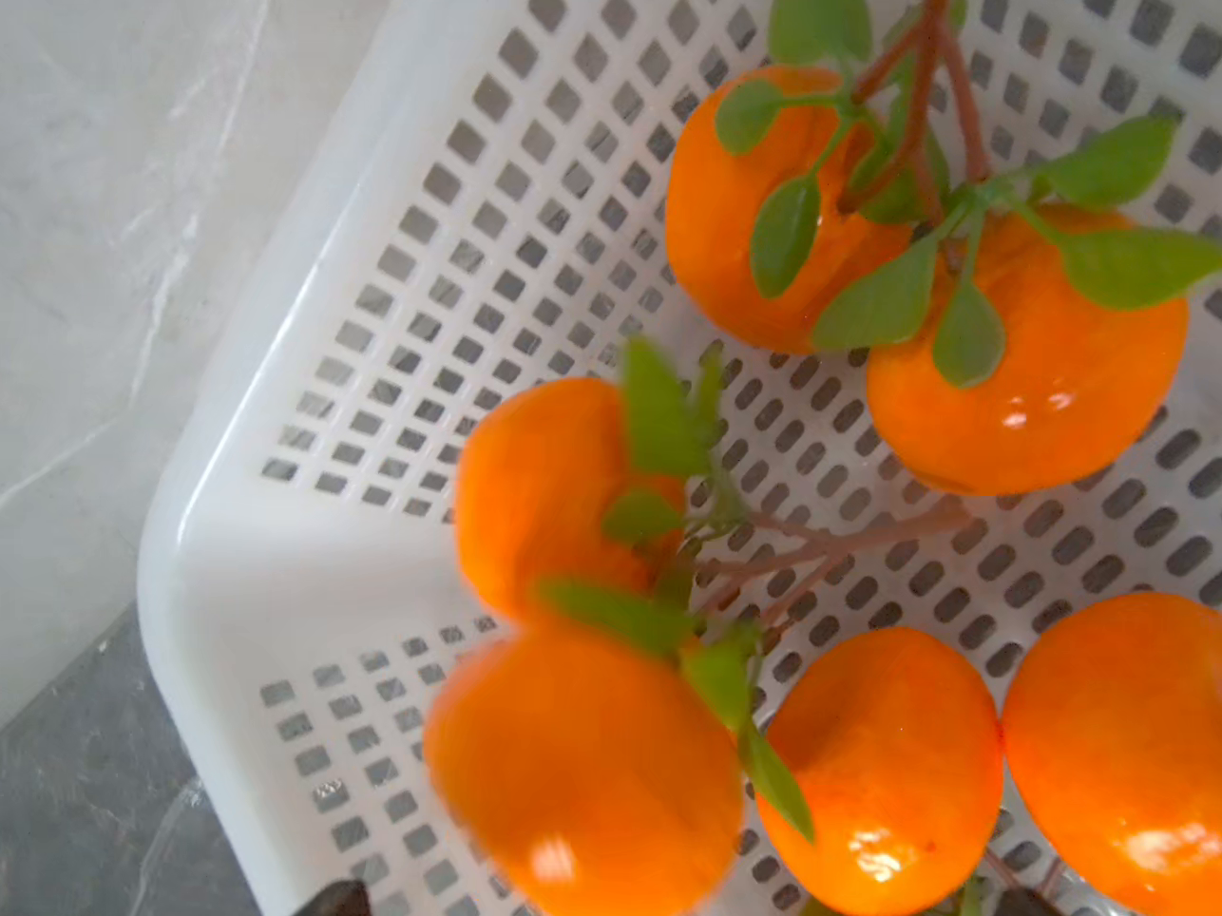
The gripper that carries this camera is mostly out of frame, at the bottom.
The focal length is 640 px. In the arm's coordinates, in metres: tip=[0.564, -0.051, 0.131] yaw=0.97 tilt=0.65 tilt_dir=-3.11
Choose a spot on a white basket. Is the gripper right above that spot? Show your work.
White basket: pixel (234, 534)
Where the gripper would land: (738, 863)
Gap right in the image ≈ -0.132 m
Gap up in the image ≈ 0.056 m
Image right, in the arm's axes = (cos(yaw), sin(yaw)) = (cos(0.97), sin(0.97)) = (0.565, 0.825)
Image up, in the arm's axes = (-sin(yaw), cos(yaw)) = (-0.825, 0.565)
Move = gap right × image right + gap up × image up = -0.132 × (0.565, 0.825) + 0.056 × (-0.825, 0.565) = (-0.121, -0.077) m
Target = tip + move = (0.564, -0.051) + (-0.121, -0.077) = (0.443, -0.128) m
Distance to move = √((-0.121)² + (-0.077)²) = 0.143 m
Lined up (within 0.02 m)? 0.143 ≥ 0.02, so no
